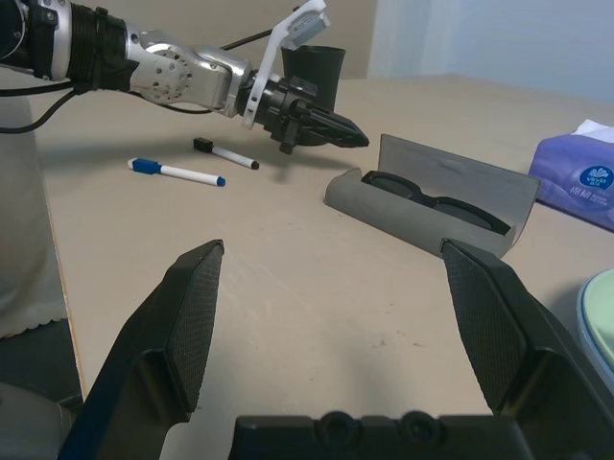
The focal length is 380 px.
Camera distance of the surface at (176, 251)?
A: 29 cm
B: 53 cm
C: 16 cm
A
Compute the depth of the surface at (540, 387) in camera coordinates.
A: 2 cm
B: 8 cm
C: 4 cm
B
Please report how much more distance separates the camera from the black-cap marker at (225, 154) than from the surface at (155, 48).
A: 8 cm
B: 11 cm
B
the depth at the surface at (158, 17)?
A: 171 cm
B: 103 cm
B
